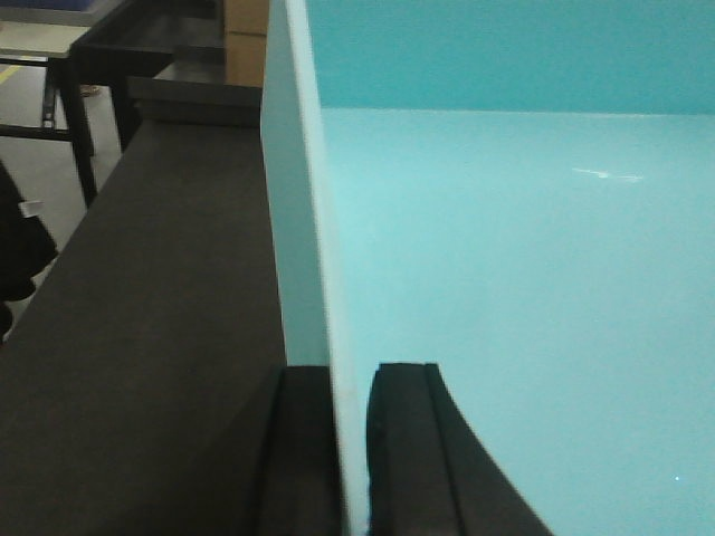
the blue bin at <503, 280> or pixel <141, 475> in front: blue bin at <503, 280>
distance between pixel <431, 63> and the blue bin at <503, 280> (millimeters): 97
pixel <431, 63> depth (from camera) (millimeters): 235
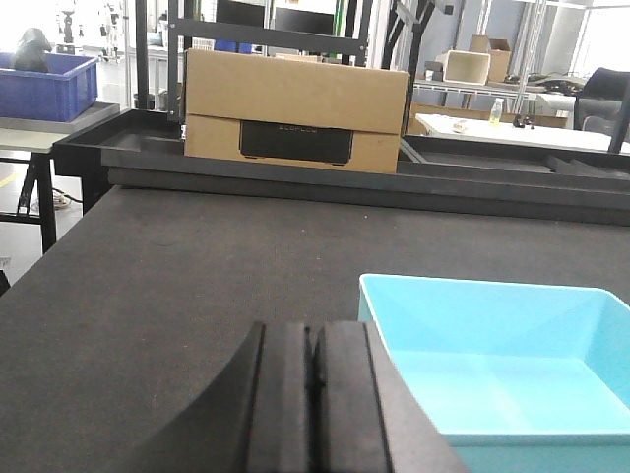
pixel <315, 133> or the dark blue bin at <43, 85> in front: pixel <315, 133>
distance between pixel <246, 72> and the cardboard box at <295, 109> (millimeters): 126
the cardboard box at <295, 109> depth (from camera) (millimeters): 1023
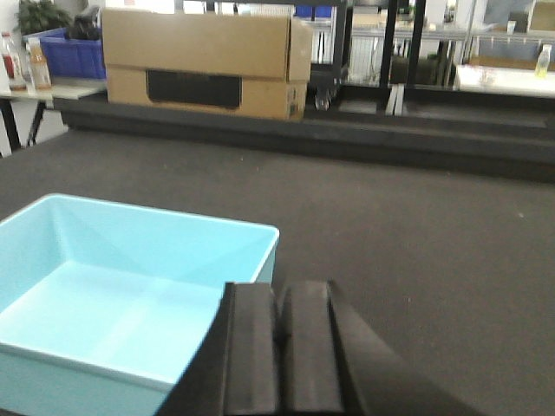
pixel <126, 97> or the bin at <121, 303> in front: bin at <121, 303>
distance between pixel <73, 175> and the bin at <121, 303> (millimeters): 463
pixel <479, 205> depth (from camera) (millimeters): 793
